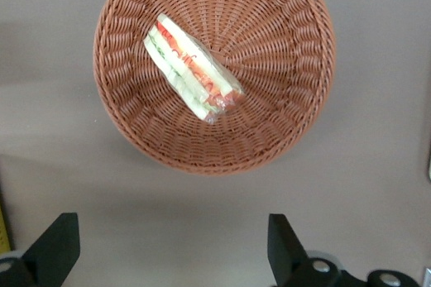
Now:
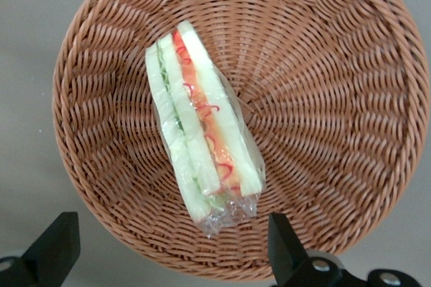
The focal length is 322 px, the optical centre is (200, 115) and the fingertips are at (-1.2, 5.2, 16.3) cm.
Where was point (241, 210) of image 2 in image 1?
[226, 105]
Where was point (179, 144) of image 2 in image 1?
[180, 83]
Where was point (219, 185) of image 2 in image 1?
[209, 95]
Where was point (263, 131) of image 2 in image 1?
[236, 66]
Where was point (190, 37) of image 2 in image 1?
[167, 22]
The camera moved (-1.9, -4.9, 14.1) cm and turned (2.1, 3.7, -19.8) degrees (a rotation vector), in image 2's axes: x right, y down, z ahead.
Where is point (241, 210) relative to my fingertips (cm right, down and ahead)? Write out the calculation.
Match in image 1: (226, 105)
Lens distortion: small
Without the rotation = (226, 105) rotated by (-2.1, -3.7, 19.8) degrees = (205, 122)
Parallax in y = 122 − 210 = -88 px
Pixels from centre = 122 − 115 = 7 px
Depth = (focal length × move down − pixels from centre × move ahead) ÷ parallax = (322 × (-4.9) − 7 × 14.1) ÷ (-88) = (-1577.8 − 98.7) ÷ (-88) = -1676.5 ÷ (-88) = 19.1 cm
Right of the camera = (x − centre x) × depth ÷ focal length = (241 − 200) × 19.1 ÷ 322 = 2.4 cm
Down from the camera = (y − centre y) × depth ÷ focal length = (210 − 115) × 19.1 ÷ 322 = 5.6 cm
Offset = (right, down, depth) − fingertips = (2.4, 5.6, 19.1) − (-1.2, 5.2, 16.3) = (3.6, 0.4, 2.8) cm
Would the fingertips close on that exact spot? no
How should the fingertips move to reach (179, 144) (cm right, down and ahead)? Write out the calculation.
Match in image 1: (180, 83)
Lens distortion: small
Without the rotation = (180, 83) rotated by (-2.1, -3.7, 19.8) degrees = (170, 86)
Parallax in y = 86 − 144 = -58 px
Pixels from centre = 86 − 115 = -29 px
Depth = (focal length × move down − pixels from centre × move ahead) ÷ parallax = (322 × (-4.9) − (-29) × 14.1) ÷ (-58) = (-1577.8 − (-408.9)) ÷ (-58) = -1168.9 ÷ (-58) = 20.2 cm
Right of the camera = (x − centre x) × depth ÷ focal length = (179 − 200) × 20.2 ÷ 322 = -1.3 cm
Down from the camera = (y − centre y) × depth ÷ focal length = (144 − 115) × 20.2 ÷ 322 = 1.8 cm
Offset = (right, down, depth) − fingertips = (-1.3, 1.8, 20.2) − (-1.2, 5.2, 16.3) = (-0.1, -3.4, 3.9) cm
Would the fingertips close on that exact spot? no
